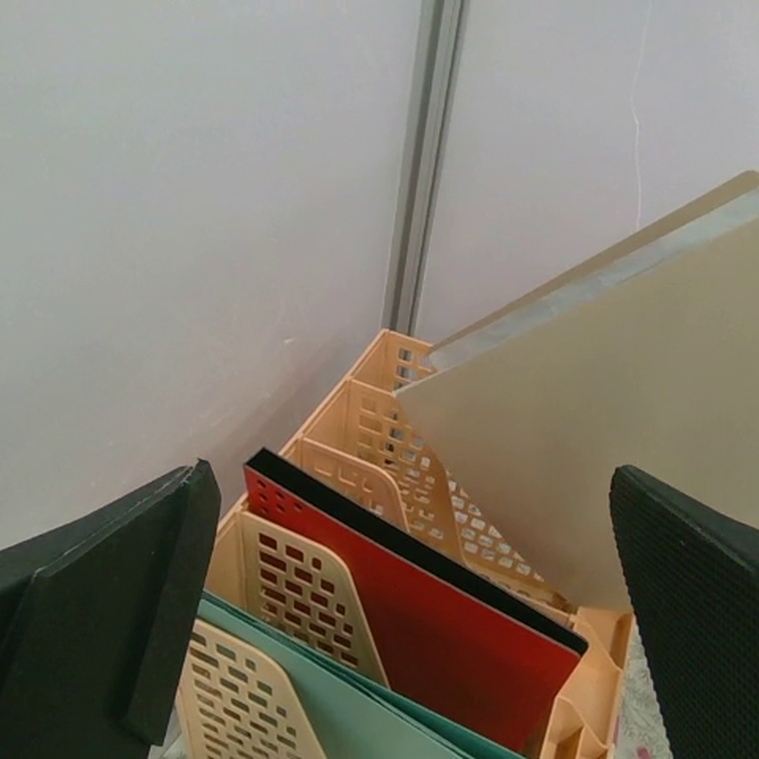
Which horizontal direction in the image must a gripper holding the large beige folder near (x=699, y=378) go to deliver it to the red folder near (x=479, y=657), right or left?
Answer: Left.
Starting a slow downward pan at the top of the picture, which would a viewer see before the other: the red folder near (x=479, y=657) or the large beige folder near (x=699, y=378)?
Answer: The large beige folder.
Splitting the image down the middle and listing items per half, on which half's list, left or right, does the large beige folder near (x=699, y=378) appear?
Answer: Right.
